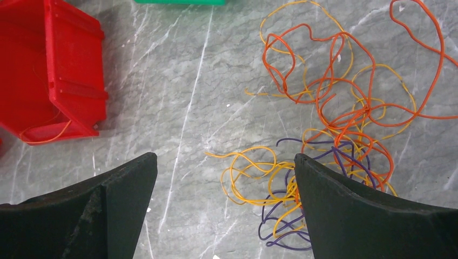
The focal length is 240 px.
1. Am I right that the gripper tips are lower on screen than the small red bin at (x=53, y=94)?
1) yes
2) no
1) yes
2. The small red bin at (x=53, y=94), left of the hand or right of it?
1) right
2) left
2) left
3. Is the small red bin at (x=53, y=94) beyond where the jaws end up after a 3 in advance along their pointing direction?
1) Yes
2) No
1) Yes
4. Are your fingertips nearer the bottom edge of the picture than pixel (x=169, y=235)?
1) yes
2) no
2) no
